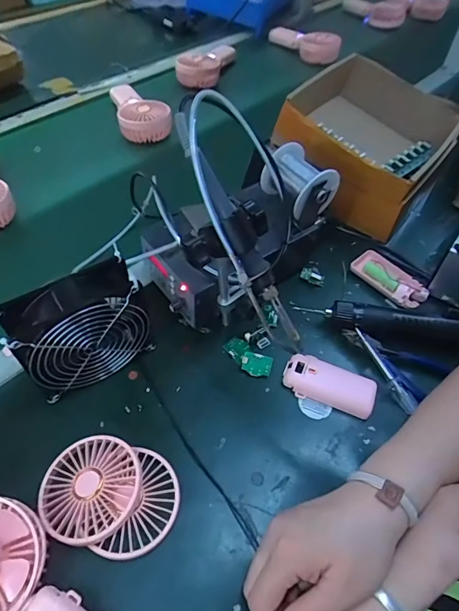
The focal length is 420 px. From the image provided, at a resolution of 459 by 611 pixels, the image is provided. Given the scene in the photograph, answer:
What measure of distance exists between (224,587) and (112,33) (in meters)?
1.26

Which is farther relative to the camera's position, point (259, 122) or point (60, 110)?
point (259, 122)

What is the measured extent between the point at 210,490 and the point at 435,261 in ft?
1.36

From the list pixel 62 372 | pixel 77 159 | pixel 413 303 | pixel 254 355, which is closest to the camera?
pixel 62 372

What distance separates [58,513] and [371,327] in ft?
1.17

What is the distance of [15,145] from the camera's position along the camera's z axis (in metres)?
0.68

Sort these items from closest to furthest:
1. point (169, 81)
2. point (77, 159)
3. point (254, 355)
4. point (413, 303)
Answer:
1. point (254, 355)
2. point (413, 303)
3. point (77, 159)
4. point (169, 81)

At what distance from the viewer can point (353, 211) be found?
1.867ft

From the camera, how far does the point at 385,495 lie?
0.31 meters

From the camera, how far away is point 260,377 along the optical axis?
44.3 centimetres

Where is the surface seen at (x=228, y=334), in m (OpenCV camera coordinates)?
(-0.002, 0.033, 0.472)

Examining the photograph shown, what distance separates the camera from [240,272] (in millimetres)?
324

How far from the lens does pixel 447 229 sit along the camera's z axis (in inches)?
23.87

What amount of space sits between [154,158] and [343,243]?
354 mm

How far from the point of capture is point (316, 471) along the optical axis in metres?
0.39

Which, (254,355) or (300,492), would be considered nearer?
(300,492)

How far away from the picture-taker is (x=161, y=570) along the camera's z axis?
1.103ft

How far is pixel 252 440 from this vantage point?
0.41 metres

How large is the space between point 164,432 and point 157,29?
100.2cm

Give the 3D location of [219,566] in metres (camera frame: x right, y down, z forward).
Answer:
(-0.008, 0.215, 0.342)

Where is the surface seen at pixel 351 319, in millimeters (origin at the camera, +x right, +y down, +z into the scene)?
(136, 16, 465)

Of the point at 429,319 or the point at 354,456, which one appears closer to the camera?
the point at 354,456

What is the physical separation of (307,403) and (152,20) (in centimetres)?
102.1
